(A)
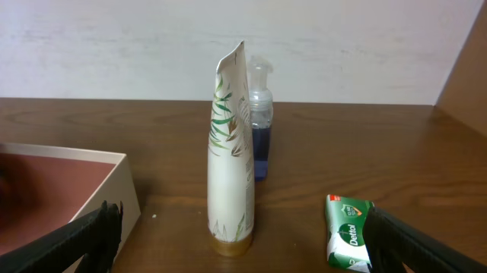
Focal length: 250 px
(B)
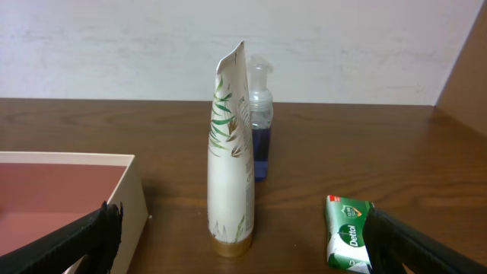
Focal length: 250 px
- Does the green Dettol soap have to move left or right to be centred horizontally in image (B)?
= left
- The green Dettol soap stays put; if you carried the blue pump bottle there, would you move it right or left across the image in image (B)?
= right
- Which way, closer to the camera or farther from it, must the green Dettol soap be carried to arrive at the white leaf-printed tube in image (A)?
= closer
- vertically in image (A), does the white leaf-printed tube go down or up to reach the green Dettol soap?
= down
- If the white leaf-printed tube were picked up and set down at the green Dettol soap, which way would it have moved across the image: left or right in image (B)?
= right
